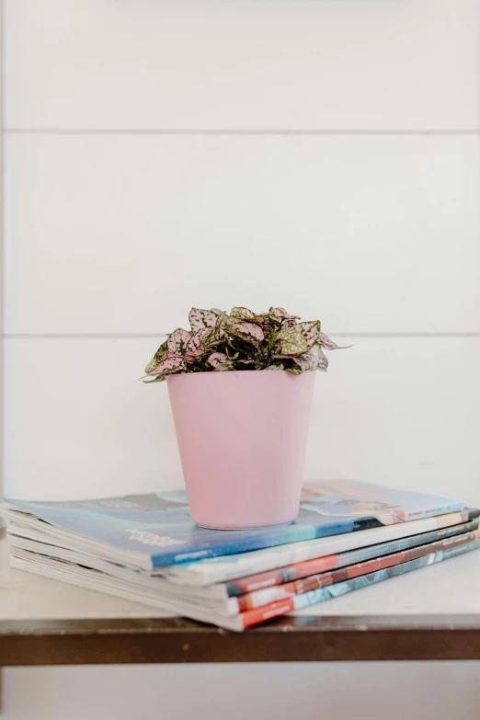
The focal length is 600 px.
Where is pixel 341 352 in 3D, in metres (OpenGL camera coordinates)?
(0.15, 0.01, -0.87)

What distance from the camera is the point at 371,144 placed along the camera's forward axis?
2.87 ft

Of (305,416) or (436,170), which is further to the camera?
(436,170)

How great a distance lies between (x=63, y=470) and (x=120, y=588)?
383 millimetres

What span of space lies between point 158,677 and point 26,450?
357mm

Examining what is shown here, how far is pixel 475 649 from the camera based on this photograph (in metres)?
0.44

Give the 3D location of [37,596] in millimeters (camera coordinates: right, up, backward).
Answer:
(-173, -201, -513)

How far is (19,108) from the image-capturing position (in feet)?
2.81

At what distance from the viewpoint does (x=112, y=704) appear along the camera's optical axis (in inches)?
31.6

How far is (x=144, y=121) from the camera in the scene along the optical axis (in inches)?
33.9

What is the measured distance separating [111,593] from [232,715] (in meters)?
0.42

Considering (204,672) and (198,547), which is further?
(204,672)

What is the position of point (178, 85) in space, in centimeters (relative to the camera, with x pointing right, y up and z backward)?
(-9, 39, -86)

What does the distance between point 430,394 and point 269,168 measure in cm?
40

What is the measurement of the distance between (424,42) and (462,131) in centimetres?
14

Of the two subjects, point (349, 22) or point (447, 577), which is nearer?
point (447, 577)

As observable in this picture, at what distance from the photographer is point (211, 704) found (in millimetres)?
810

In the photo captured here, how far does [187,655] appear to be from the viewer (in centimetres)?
42

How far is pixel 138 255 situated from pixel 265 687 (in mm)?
620

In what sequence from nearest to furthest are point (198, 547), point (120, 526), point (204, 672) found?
point (198, 547) < point (120, 526) < point (204, 672)

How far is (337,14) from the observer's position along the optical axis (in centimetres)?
87

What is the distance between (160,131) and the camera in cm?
86

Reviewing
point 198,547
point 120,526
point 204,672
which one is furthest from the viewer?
point 204,672
